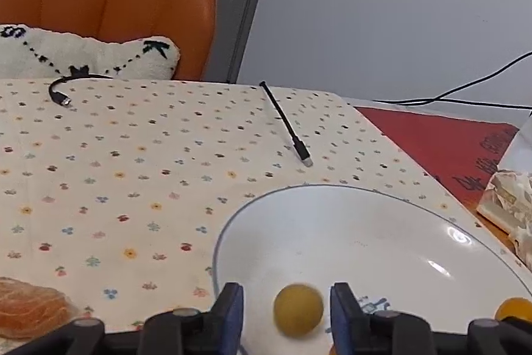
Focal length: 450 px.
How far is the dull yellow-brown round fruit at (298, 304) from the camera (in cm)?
23.3
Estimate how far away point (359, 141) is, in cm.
50.1
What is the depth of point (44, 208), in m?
0.263
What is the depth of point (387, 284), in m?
0.288
